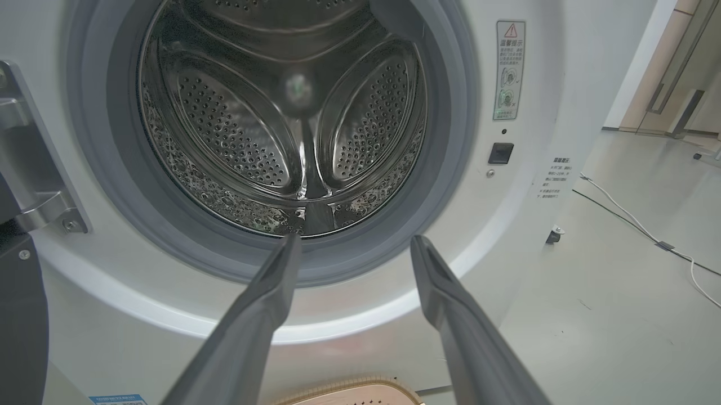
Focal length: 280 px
camera depth of the surface at (506, 179) (cm):
28.3
nearest to cam (the surface at (550, 93)|the surface at (505, 197)):
surface at (550, 93)
estimated depth of the surface at (581, 205) (cm):
128.2
camera depth of the surface at (641, 288) (cm):
80.9
est. distance the surface at (641, 288) to the surface at (476, 188) (cm):
94.0
Euclidean distance the surface at (506, 179) to the surface at (505, 197) (cm):
2.1
